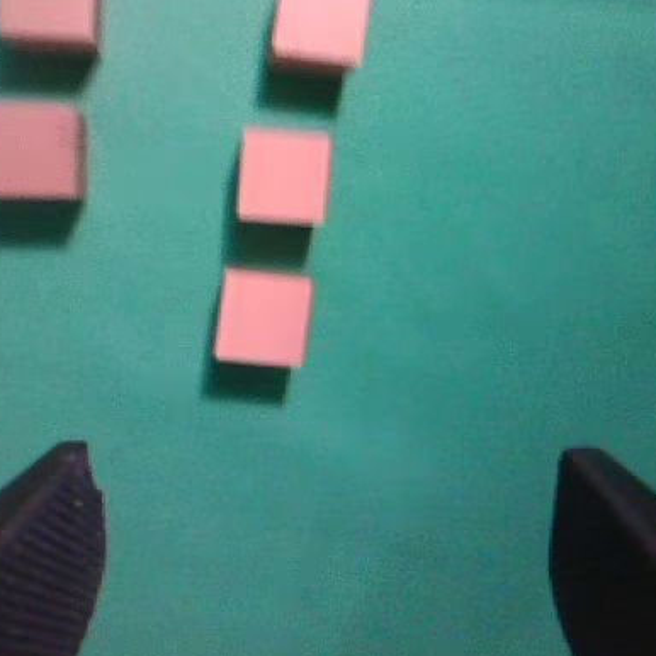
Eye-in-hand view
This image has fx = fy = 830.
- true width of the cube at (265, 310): 3.0 centimeters.
